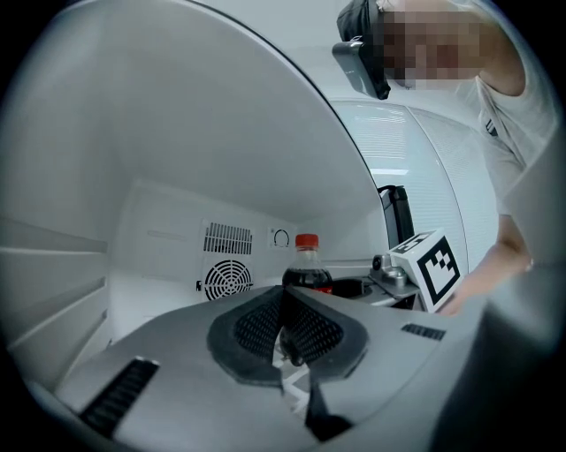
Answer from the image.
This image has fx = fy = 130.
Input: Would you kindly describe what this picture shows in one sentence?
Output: A fisheye view from a gripper shows a white, fridge-like interior with vents on the back wall and a dark drink bottle with a red cap, while a person in a white shirt and a dark cap leans in from the right near a white block with a black-and-white marker.
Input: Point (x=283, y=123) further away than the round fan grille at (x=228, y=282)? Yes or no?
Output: no
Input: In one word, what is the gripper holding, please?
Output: Nothing
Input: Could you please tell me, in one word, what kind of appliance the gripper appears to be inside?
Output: Refrigerator
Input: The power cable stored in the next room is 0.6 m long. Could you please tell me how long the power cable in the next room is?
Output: It is 0.6 m long.
